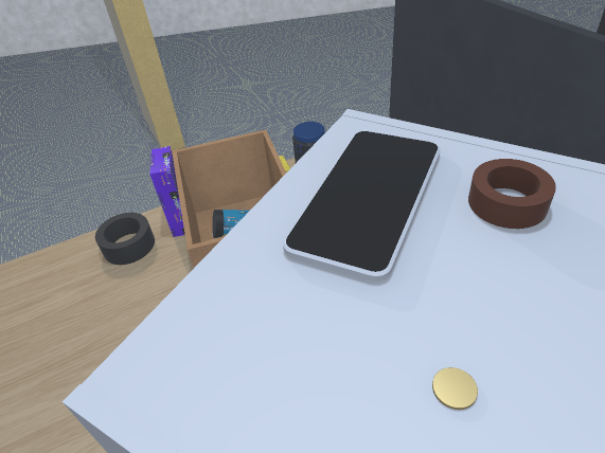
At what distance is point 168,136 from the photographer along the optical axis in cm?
232.5

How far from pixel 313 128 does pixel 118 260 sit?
1.679ft

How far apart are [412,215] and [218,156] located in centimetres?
73.7

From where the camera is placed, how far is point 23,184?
7.468ft

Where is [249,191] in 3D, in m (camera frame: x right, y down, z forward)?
(-0.121, -0.082, 1.066)

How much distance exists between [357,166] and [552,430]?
0.665 feet

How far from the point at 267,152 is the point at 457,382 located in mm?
810

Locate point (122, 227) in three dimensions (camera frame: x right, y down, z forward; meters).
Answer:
(-0.392, 0.001, 1.012)

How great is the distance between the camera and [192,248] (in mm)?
741

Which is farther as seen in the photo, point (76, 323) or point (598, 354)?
point (76, 323)

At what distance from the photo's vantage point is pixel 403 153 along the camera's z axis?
1.151 feet

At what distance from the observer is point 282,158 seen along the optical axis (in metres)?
1.13

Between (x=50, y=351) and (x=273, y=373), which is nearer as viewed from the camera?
(x=273, y=373)

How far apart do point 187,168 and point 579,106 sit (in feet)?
2.40

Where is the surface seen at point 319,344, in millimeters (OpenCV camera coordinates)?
(9, 62, 247)

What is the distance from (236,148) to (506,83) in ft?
1.79

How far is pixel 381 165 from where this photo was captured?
0.34m

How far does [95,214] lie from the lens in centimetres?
206.5

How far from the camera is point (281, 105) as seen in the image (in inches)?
104.34

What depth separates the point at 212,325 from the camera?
0.26m
